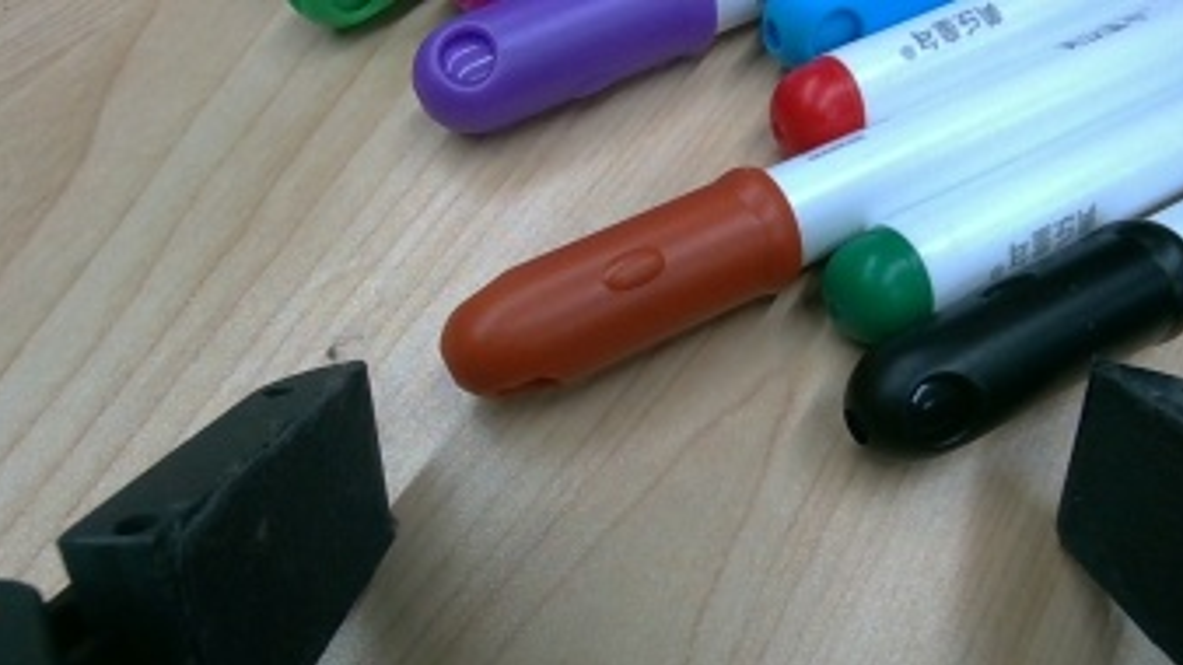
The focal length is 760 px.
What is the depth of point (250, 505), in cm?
6.3
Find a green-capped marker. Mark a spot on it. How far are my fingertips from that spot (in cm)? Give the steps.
Where the fingertips would meet: at (737, 463), depth: about 11.2 cm
Green-capped marker: at (876, 285), depth: about 9.6 cm
Forward = object depth - fingertip depth = 9.6 - 11.2 = -1.6 cm
Right of the fingertips: about 1.6 cm
Down from the fingertips: about -2.4 cm
Distance = sqrt(forward^2 + right^2 + down^2) = sqrt((-1.6)^2 + 1.6^2 + (-2.4)^2) = 3.3 cm
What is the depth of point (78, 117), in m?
0.12
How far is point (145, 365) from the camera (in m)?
0.10
